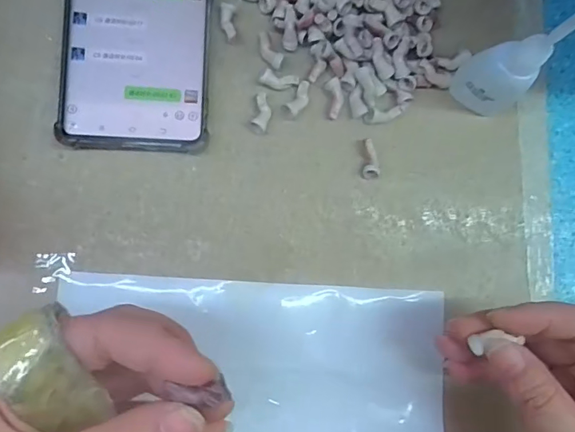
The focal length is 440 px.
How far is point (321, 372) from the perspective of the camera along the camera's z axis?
0.830 feet

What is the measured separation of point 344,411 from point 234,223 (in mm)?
124

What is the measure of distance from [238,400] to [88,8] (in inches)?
8.91

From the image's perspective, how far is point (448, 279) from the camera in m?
0.262

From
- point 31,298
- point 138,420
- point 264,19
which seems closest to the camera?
point 138,420

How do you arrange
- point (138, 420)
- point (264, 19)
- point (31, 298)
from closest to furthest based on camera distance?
point (138, 420), point (31, 298), point (264, 19)

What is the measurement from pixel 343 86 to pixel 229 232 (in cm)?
10.8

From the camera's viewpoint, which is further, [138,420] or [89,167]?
[89,167]

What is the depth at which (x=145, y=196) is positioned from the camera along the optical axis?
0.814 ft

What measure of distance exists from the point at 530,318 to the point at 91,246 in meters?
0.223

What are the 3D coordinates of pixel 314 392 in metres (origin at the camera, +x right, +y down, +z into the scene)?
(0.016, 0.100, 0.252)

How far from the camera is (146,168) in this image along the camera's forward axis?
0.817 ft

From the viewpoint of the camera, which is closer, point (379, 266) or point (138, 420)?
point (138, 420)

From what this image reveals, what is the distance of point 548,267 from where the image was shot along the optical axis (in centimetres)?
26.9

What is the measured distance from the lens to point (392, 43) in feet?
0.838

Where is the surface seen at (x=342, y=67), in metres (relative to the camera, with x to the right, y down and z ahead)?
(0.032, -0.086, 0.258)

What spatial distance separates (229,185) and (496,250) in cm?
16.6

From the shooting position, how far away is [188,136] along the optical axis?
0.243m

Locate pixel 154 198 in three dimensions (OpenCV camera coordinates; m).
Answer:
(-0.074, -0.010, 0.249)

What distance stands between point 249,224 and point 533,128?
189mm

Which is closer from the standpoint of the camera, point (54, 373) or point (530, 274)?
point (54, 373)

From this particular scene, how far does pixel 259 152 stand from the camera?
25.6cm

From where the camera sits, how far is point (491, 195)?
268 millimetres
